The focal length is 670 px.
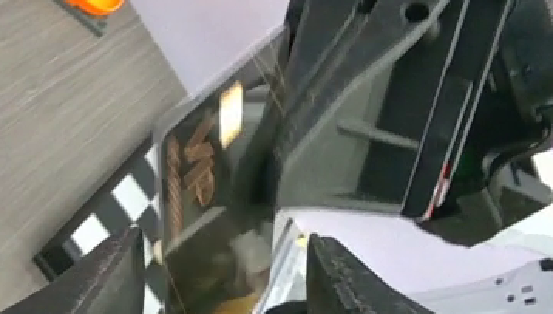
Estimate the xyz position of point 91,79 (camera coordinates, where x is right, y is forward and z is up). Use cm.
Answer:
(-19.6, 69.4, 8.2)

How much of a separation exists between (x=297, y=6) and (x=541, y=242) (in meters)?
0.246

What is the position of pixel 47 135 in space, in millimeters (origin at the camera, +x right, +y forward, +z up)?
(-214, 608, 20)

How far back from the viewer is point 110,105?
2.314ft

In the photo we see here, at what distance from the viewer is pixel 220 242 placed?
0.167 m

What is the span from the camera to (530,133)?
325mm

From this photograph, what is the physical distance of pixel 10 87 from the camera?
1.936ft

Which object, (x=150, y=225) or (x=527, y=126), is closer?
(x=527, y=126)

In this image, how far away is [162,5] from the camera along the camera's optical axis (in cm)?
81.9

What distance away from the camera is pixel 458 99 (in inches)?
8.95

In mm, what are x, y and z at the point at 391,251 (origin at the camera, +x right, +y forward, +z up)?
(154, 918, -128)

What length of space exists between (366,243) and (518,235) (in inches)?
21.05

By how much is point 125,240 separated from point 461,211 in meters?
0.246

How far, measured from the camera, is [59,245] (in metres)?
0.532

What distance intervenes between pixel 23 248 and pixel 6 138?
0.324 ft

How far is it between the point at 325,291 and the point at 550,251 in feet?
1.142

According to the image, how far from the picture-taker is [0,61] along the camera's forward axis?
592 millimetres

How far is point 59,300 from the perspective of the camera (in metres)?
0.096

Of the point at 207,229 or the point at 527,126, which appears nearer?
the point at 207,229

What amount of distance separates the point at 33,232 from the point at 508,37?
418 millimetres

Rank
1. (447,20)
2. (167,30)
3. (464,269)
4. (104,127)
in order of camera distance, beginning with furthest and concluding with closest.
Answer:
(464,269)
(167,30)
(104,127)
(447,20)

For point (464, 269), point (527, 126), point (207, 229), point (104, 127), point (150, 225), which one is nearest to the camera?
point (207, 229)
